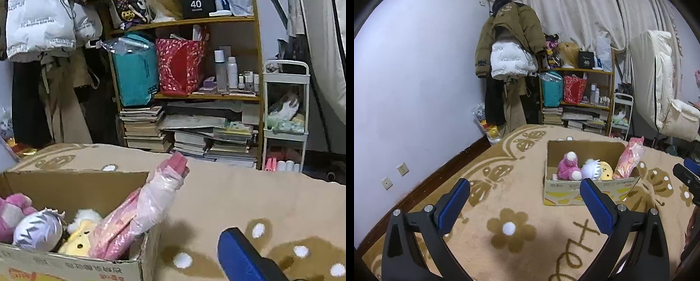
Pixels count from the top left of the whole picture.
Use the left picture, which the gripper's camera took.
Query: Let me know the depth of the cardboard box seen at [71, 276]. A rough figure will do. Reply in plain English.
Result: Measured from the camera, the cardboard box seen at [71, 276] is 24 cm away.
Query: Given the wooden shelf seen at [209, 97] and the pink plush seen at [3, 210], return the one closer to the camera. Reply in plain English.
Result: Between the pink plush seen at [3, 210] and the wooden shelf seen at [209, 97], the nearer to the camera turns out to be the pink plush.
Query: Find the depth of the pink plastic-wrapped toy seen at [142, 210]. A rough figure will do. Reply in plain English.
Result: The pink plastic-wrapped toy seen at [142, 210] has a depth from the camera of 25 cm.
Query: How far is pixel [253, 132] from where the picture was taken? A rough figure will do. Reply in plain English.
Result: The image puts pixel [253, 132] at a depth of 118 cm.
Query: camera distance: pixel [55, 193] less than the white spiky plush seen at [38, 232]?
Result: no
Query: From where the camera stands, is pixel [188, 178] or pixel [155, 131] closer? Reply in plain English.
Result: Weighing pixel [188, 178] against pixel [155, 131] for camera distance, the nearer is pixel [188, 178].
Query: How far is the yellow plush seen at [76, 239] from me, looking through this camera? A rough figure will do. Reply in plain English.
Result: The yellow plush seen at [76, 239] appears at a camera distance of 28 cm.
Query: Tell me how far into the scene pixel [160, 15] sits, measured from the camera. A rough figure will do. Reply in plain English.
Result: Relative to the camera, pixel [160, 15] sits at a depth of 114 cm.
